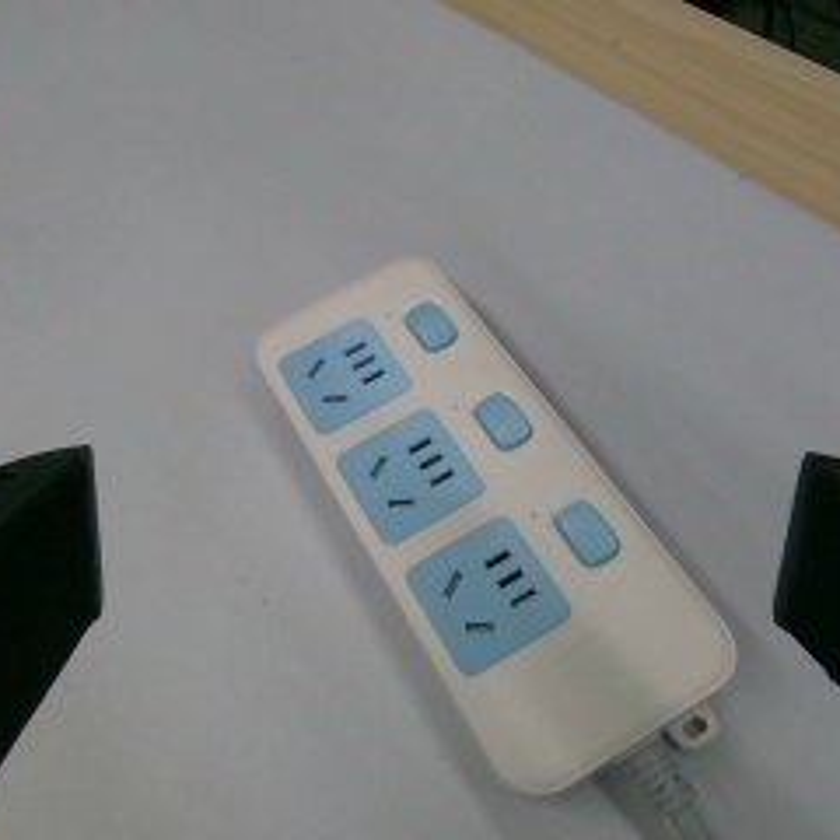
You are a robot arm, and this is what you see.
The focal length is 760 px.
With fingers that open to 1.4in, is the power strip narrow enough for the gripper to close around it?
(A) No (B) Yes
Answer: (A) No
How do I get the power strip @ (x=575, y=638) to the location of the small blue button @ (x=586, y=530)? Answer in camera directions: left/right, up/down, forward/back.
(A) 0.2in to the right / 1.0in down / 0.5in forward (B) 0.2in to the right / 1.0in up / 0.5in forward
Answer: (B) 0.2in to the right / 1.0in up / 0.5in forward
